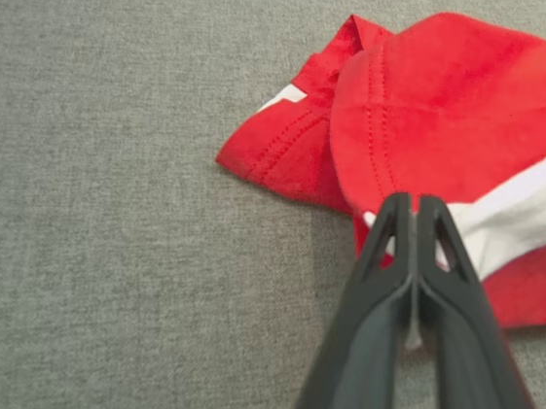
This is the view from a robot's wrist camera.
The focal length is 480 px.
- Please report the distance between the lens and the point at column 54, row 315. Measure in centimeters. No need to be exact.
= 15
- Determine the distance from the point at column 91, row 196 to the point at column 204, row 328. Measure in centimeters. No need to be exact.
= 6
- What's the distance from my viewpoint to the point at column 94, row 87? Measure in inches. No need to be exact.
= 8
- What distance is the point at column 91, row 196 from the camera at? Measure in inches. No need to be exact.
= 7
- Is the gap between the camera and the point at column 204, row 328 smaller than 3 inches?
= no
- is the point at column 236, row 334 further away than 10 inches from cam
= no
